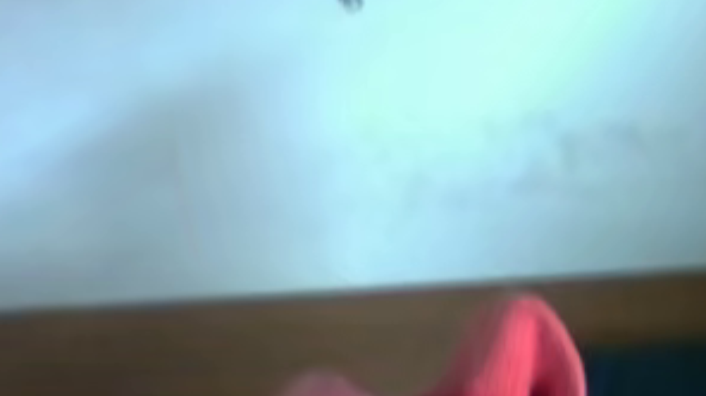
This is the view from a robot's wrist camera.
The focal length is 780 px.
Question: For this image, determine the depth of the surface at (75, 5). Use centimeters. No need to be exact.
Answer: 57 centimetres

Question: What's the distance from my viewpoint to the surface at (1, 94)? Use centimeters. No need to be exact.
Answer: 63 centimetres

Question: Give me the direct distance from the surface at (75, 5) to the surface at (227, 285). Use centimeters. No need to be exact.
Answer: 33 centimetres

